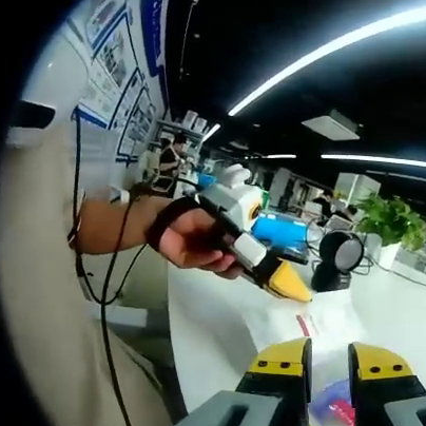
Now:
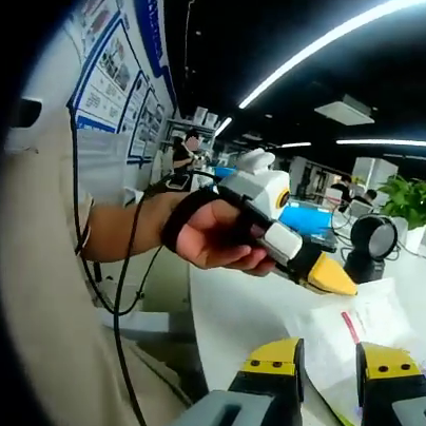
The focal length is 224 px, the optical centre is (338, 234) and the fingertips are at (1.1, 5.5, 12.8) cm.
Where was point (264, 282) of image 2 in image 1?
[232, 284]
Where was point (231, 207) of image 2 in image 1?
[209, 216]
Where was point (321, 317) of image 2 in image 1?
[278, 319]
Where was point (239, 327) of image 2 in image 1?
[210, 325]
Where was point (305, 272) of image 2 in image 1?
[266, 278]
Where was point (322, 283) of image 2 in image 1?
[281, 288]
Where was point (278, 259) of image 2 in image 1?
[245, 265]
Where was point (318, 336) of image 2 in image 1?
[275, 336]
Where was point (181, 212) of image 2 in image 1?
[165, 216]
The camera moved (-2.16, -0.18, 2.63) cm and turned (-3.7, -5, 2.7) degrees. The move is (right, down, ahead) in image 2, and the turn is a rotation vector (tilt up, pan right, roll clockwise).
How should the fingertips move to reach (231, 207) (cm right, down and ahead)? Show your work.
Match in image 1: (209, 216)
Lens distortion: too large to triangulate
Depth ≈ 21.0 cm
Right of the camera ≈ -11.0 cm
Down from the camera ≈ -2.8 cm
Offset = (right, down, depth) - fingertips = (-11.0, -2.8, 21.0) - (1.1, 5.5, 12.8) = (-12.1, -8.3, 8.2) cm
Between the fingers? no
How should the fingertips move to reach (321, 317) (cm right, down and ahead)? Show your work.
Match in image 1: (278, 319)
Lens distortion: too large to triangulate
Depth ≈ 19.2 cm
Right of the camera ≈ -1.6 cm
Down from the camera ≈ 7.6 cm
Offset = (right, down, depth) - fingertips = (-1.6, 7.6, 19.2) - (1.1, 5.5, 12.8) = (-2.7, 2.1, 6.4) cm
Between the fingers? no
